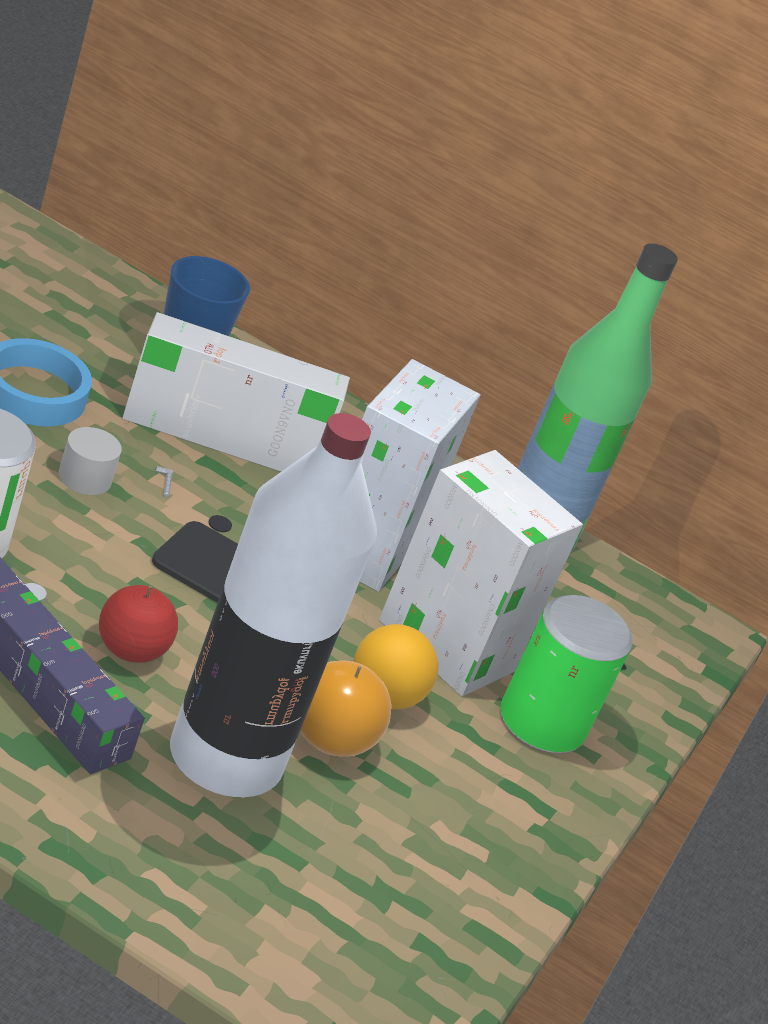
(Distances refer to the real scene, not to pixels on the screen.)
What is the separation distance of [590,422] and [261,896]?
0.547 metres

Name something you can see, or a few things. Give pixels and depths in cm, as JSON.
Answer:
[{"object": "box", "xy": [409, 456], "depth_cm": 179.1}, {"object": "coin", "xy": [220, 523], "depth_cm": 187.0}]

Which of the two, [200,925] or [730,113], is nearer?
[200,925]

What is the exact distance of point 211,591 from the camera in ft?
5.867

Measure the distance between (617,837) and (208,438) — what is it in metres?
0.512

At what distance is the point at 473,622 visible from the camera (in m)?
1.763

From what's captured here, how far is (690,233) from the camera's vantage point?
2147mm

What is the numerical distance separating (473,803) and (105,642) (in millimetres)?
306

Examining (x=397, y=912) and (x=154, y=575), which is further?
(x=154, y=575)

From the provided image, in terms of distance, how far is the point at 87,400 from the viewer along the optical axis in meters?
1.952

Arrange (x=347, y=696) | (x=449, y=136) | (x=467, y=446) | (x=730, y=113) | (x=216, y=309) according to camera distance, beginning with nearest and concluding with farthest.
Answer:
(x=347, y=696)
(x=216, y=309)
(x=730, y=113)
(x=449, y=136)
(x=467, y=446)

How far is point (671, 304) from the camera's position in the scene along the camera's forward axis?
2.189 metres

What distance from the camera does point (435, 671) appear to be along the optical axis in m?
1.732

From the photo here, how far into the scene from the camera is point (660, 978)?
9.704 ft

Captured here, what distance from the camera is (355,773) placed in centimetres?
168.5

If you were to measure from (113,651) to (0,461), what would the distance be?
6.55 inches

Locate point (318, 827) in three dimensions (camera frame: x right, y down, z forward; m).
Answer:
(-0.048, 0.231, 1.628)

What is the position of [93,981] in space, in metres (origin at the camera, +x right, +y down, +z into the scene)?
(-0.347, 0.561, 2.662)
